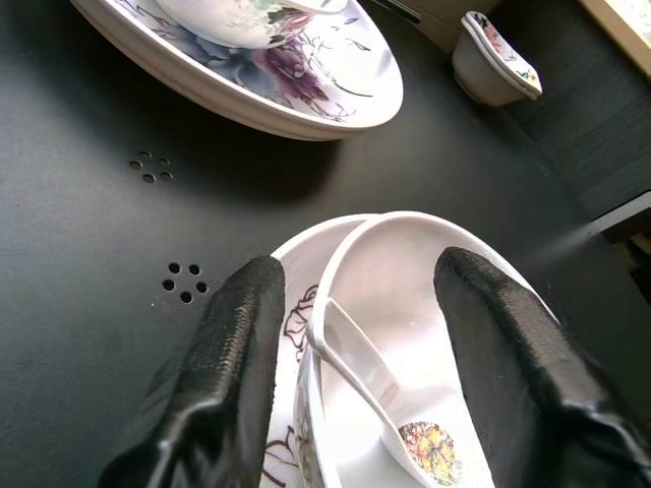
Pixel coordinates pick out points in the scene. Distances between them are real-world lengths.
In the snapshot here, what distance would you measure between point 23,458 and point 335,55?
269 millimetres

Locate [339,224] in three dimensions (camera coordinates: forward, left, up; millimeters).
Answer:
(158, -5, 7)

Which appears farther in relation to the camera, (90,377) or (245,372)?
(90,377)

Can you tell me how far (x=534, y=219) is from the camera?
1.343ft

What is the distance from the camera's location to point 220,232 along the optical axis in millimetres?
163

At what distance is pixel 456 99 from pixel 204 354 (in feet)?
1.563

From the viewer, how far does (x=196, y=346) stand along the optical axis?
0.211ft

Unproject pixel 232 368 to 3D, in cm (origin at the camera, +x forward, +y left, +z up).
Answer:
(6.1, 1.4, -1.9)

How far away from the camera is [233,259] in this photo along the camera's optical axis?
0.160m

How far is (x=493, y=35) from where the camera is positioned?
0.532m

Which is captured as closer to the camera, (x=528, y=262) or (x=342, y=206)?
(x=342, y=206)

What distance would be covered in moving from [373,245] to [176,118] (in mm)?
104

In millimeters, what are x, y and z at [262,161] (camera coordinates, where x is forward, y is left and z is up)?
(202, 31, 39)

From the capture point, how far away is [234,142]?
19.6 cm

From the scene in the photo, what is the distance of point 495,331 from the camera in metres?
0.069

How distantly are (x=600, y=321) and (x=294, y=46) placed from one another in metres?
0.346

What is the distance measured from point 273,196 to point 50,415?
0.119 metres

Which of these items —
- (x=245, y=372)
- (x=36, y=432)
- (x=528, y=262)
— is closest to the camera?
(x=245, y=372)

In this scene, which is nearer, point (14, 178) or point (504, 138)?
point (14, 178)

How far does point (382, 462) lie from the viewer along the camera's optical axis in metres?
0.146

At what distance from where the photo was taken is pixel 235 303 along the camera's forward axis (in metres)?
0.075

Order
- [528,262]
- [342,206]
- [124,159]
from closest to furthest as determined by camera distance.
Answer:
[124,159] → [342,206] → [528,262]

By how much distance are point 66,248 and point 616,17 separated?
676mm
